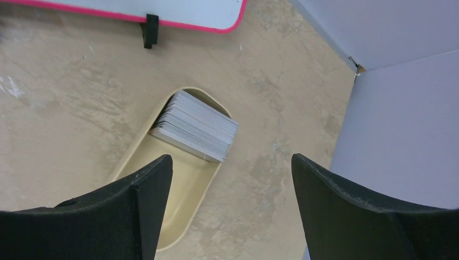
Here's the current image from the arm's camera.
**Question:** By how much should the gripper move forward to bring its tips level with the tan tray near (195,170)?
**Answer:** approx. 8.0 cm

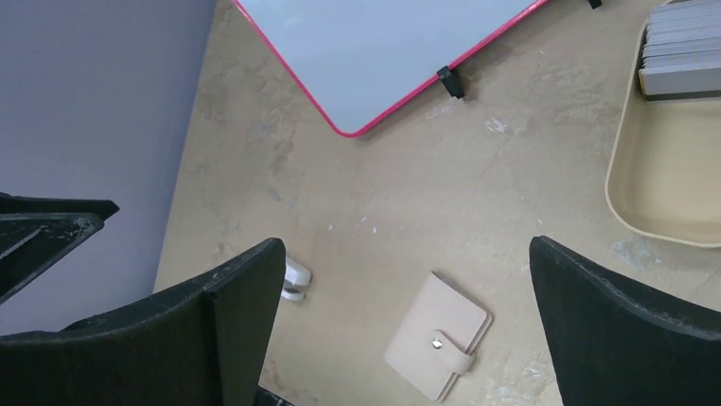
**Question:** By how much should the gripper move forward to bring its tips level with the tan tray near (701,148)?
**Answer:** approx. 15.3 cm

